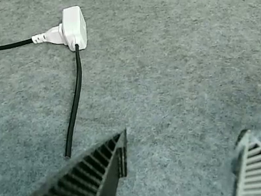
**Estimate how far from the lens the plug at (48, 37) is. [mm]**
Somewhere near 328 millimeters.

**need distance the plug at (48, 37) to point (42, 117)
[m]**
Approximately 0.102 meters.

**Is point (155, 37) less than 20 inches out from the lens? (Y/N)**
Y

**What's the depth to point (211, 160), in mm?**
It's roughly 230 millimeters from the lens.

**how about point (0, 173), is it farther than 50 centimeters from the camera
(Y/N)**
N

